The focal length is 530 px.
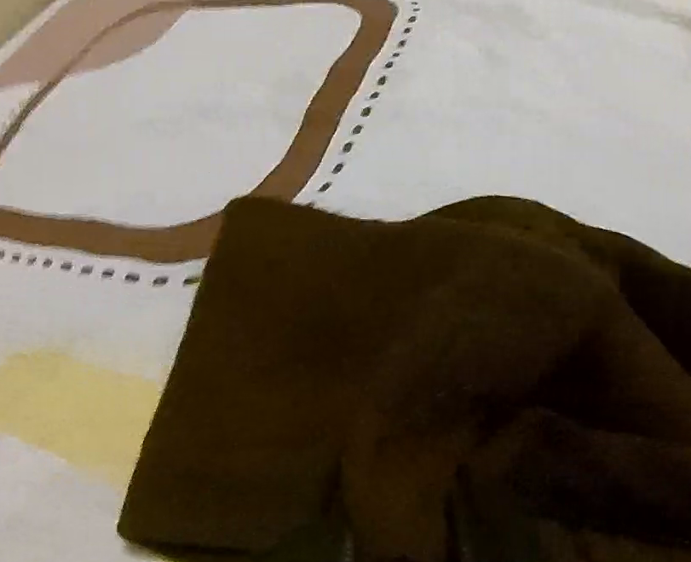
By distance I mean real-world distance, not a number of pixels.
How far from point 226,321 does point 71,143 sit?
17.0 centimetres

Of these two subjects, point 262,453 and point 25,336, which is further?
point 25,336

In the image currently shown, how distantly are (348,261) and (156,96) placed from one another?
0.571 ft

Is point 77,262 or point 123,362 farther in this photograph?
point 77,262

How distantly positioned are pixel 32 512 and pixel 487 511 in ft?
0.462

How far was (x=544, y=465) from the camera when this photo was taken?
0.107m

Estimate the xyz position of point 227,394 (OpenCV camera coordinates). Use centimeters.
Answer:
(-3.2, 3.0, 13.4)

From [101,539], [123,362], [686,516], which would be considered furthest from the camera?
[123,362]

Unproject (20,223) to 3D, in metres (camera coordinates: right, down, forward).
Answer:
(-0.157, -0.032, 0.215)

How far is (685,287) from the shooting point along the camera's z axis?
0.118 metres

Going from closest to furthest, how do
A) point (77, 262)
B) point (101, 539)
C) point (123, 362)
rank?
point (101, 539) < point (123, 362) < point (77, 262)

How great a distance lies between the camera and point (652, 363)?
0.107 meters

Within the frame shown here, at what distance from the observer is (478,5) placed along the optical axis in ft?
0.813

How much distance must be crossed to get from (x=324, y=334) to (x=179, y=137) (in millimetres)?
138

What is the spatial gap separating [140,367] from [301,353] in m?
0.060

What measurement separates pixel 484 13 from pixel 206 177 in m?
0.165

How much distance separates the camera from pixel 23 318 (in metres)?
0.182

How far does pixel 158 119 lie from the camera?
0.768ft

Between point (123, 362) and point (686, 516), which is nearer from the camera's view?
point (686, 516)

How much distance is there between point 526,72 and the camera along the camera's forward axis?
20.6cm

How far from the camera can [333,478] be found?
11.5 centimetres

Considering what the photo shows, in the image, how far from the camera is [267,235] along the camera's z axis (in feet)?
0.499

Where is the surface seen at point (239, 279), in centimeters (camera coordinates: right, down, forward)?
(-3.1, -0.1, 14.8)
